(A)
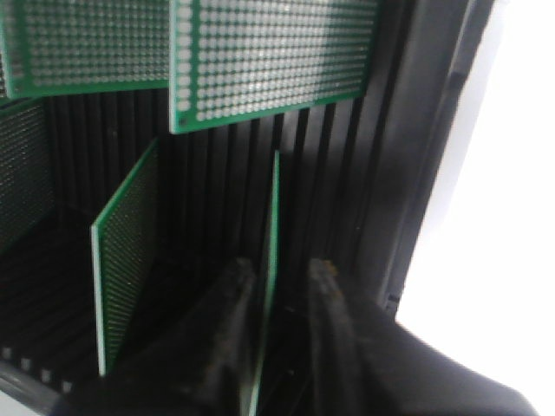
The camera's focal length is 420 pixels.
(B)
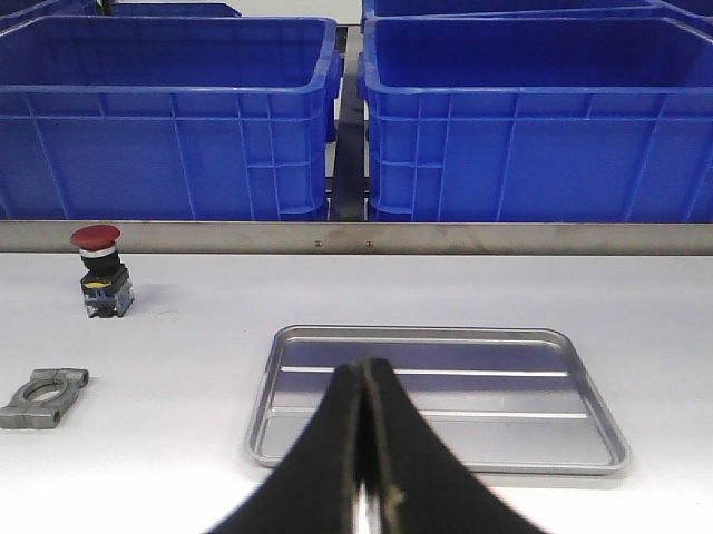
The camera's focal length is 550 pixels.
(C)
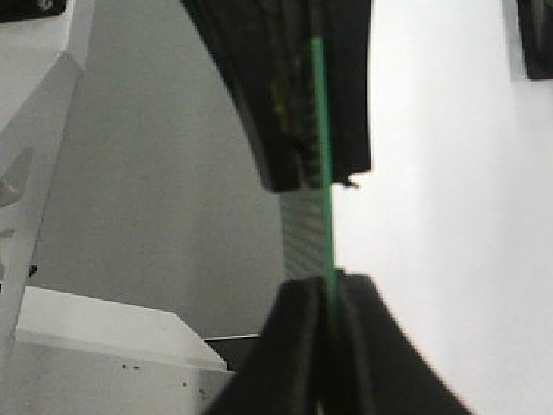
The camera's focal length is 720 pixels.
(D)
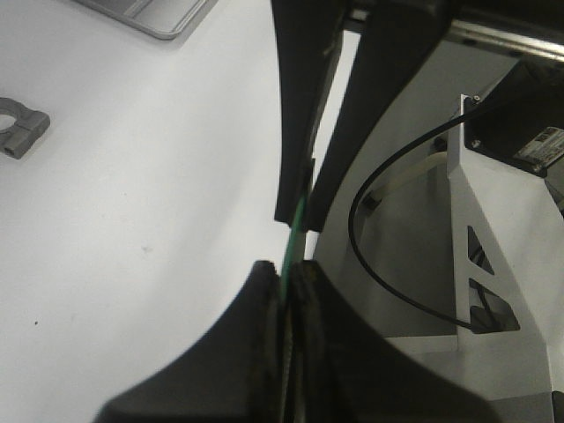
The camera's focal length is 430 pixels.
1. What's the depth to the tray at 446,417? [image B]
14.6 inches
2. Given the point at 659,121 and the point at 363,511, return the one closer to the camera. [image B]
the point at 363,511
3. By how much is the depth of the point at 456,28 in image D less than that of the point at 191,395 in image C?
26.7 inches
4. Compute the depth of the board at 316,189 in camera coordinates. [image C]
4.6 inches
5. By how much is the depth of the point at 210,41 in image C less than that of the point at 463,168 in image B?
17.6 inches
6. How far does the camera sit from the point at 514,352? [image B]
17.1 inches
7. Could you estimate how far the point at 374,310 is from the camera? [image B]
19.7 inches
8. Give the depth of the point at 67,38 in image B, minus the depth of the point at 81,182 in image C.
-21.1 inches
